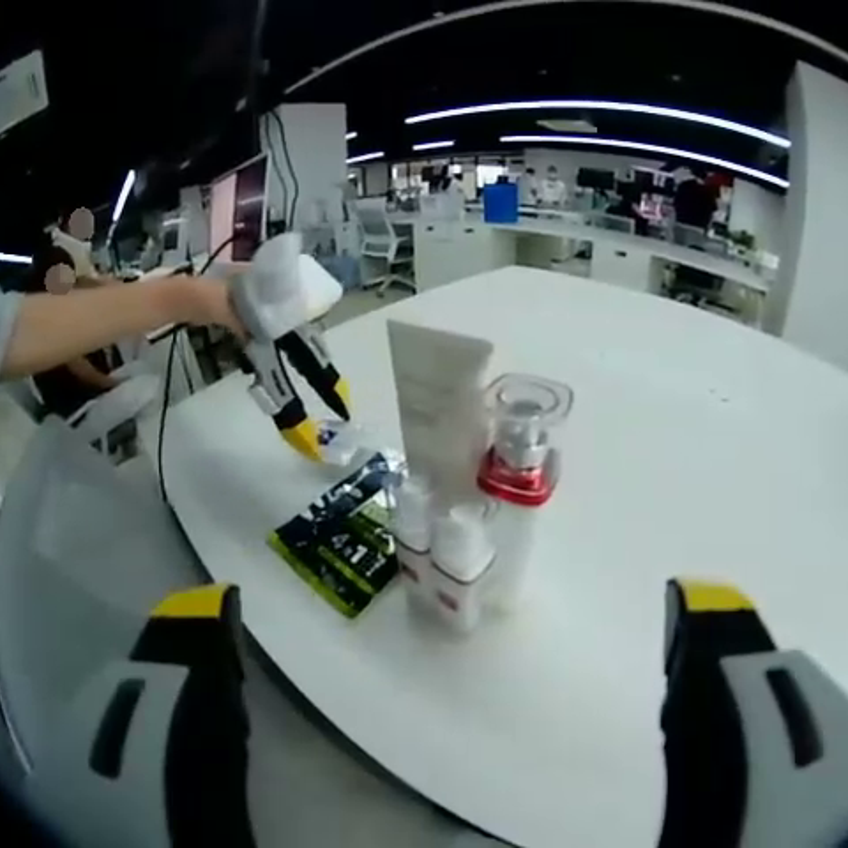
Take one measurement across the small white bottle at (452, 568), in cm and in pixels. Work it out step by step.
Real span ≈ 3.1 cm
Opposite edges: (431, 568), (490, 568)
Apparent span = 490 - 431 = 59 px
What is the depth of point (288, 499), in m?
0.328
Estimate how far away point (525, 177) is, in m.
4.632
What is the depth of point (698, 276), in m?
2.464
